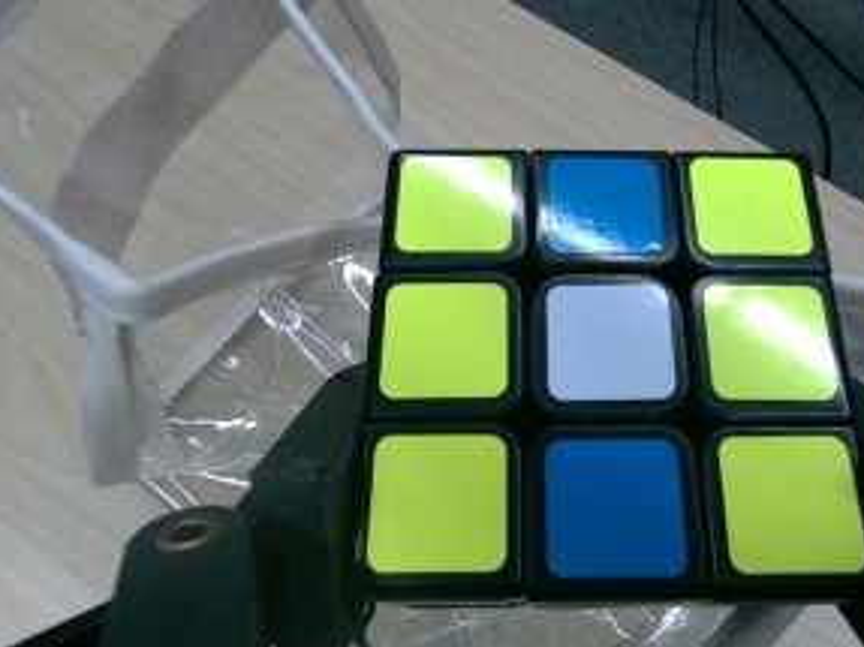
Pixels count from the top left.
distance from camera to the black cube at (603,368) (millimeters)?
Close to 81 millimeters.

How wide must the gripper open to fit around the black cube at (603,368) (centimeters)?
Maybe 5.9 centimeters.

